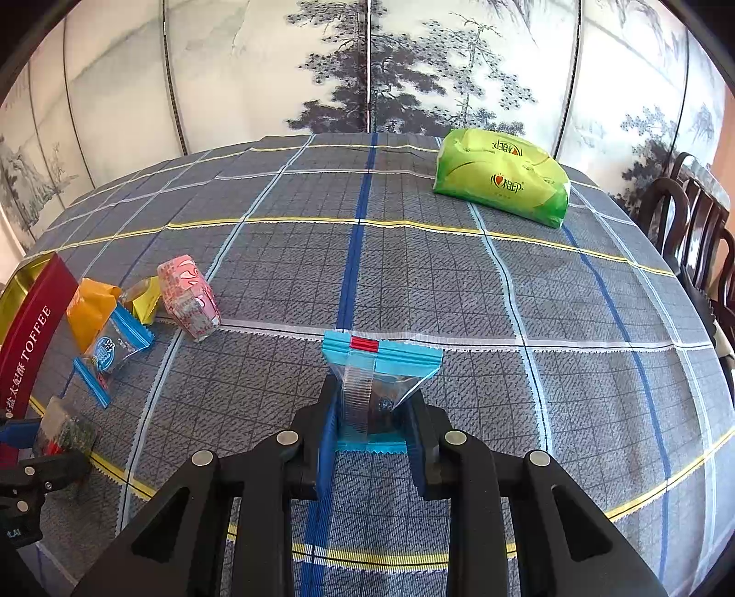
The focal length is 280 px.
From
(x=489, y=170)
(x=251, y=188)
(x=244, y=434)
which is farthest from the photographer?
(x=251, y=188)

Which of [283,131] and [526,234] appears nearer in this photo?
[526,234]

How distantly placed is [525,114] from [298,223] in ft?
2.06

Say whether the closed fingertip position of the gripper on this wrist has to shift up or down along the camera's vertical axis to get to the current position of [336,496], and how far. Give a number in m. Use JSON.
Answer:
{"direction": "down", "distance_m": 0.039}

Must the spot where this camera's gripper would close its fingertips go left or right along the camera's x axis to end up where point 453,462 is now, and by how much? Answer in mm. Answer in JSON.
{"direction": "right", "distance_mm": 23}

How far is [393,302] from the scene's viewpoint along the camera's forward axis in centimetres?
16.4

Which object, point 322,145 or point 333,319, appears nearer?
point 333,319

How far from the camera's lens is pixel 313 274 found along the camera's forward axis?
0.18 meters

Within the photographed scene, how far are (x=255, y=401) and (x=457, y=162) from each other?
243mm

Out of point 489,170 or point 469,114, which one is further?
point 469,114

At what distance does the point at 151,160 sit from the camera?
0.55 m

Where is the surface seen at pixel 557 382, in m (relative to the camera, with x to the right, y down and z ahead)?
(0.105, 0.040, 0.128)

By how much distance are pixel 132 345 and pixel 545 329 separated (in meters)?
0.26

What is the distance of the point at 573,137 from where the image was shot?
48.6cm

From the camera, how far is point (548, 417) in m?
0.12

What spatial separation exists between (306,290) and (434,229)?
0.373 feet

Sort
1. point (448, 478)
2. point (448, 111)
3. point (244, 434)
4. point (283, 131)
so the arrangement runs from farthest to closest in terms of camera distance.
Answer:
point (283, 131) > point (448, 111) > point (244, 434) > point (448, 478)

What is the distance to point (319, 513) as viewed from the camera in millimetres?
92

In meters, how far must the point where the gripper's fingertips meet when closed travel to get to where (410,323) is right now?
0.04

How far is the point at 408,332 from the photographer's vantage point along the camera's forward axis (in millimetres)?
151

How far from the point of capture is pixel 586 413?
114 millimetres

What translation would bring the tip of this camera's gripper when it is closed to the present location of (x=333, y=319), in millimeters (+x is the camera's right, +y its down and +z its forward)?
(-21, -32, 27)

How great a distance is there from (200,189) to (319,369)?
30.2 centimetres

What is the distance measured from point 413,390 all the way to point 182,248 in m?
0.22

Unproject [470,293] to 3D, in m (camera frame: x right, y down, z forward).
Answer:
(0.064, -0.011, 0.170)

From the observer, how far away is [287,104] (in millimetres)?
476

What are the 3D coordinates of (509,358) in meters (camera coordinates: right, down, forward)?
(0.077, 0.026, 0.139)
